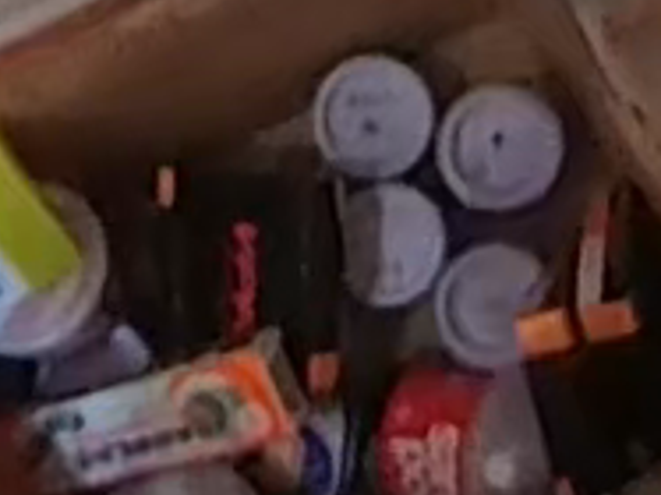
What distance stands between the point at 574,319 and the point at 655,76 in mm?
109

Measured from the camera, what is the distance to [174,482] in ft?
2.92

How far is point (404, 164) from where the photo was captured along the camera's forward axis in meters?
0.95

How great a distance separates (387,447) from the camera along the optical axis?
0.92 metres

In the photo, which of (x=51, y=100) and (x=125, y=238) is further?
(x=125, y=238)

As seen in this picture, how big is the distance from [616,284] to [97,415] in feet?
0.78

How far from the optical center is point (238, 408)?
2.872 ft

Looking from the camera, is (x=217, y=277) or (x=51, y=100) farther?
(x=217, y=277)

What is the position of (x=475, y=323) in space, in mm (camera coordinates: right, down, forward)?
(67, 35, 928)

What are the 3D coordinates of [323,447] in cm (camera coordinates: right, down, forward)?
(-0.3, 9.2, 92.6)

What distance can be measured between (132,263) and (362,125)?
0.13 m

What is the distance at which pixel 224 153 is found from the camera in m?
0.94

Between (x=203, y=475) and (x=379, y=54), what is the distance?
212mm

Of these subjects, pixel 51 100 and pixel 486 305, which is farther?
pixel 486 305

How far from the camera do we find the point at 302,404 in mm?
886

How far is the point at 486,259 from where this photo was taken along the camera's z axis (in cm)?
93.3

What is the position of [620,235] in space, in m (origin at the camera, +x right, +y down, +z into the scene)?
(0.129, -0.005, 0.897)

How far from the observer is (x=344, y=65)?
3.113 feet

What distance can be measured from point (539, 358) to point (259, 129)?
0.17 metres

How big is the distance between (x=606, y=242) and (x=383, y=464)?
14.6 centimetres

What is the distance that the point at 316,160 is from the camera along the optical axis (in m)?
0.93
